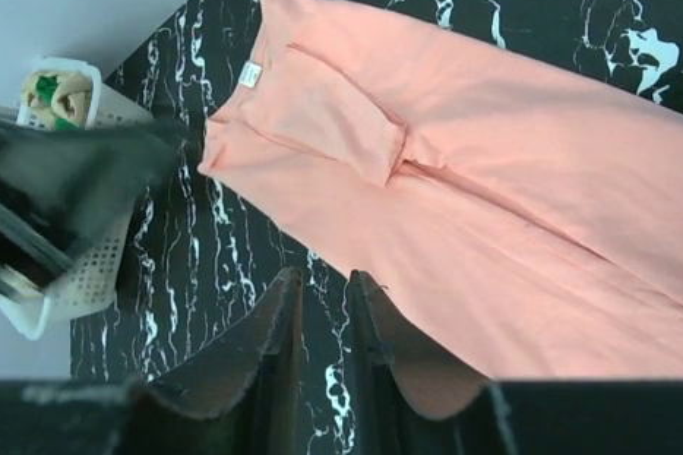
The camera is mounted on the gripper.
Would lining up on the pink cloth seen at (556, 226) mean heading right?
=> yes
The pink cloth — depth? Use centimetres.
=> 37.7cm
